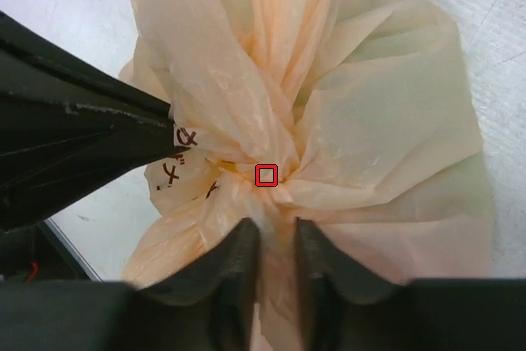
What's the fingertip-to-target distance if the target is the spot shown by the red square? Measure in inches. 1.0 inches
